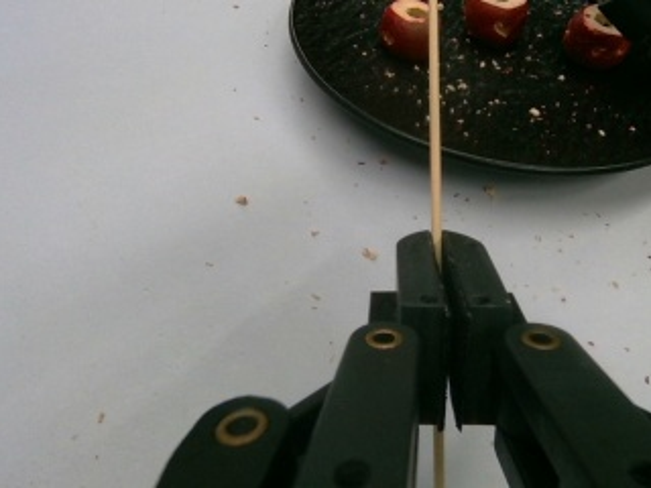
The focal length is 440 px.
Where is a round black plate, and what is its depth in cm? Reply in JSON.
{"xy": [619, 116], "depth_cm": 19.1}
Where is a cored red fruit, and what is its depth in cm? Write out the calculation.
Position in the image: (493, 33)
Opposite edges: (466, 24), (523, 24)
Apparent size = 523 - 466 = 57 px
True size ≈ 2.8 cm
Distance from the camera = focal length · true size / apparent size = 440 · 2.8 / 57 = 21.6 cm
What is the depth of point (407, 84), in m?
0.197
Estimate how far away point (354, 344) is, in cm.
7.1
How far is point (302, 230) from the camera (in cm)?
16.4
